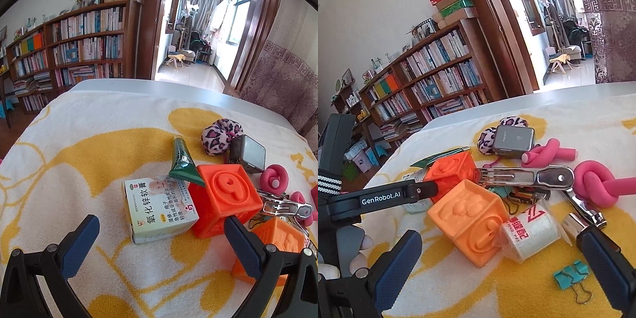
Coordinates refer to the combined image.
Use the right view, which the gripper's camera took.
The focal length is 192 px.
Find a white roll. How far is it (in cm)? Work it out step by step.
Location: (531, 234)
Opposite edges: (502, 248), (553, 218)
Span in pixels = sqrt((553 - 502)^2 + (248 - 218)^2) = 59 px
Real span ≈ 4.8 cm
Depth = focal length * real span / span in pixels = 192 * 4.8 / 59 = 15.6 cm
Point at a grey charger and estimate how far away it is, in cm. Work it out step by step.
Location: (512, 139)
Opposite edges: (493, 140), (534, 143)
Span in pixels = sqrt((534 - 493)^2 + (143 - 140)^2) = 41 px
Real span ≈ 5.7 cm
Depth = focal length * real span / span in pixels = 192 * 5.7 / 41 = 26.7 cm
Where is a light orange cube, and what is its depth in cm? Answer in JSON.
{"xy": [470, 217], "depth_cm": 15.4}
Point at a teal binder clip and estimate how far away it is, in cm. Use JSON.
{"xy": [570, 276], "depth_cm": 12.6}
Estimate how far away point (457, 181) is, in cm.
21.3
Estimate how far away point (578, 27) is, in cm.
266.8
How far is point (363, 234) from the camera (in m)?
0.154
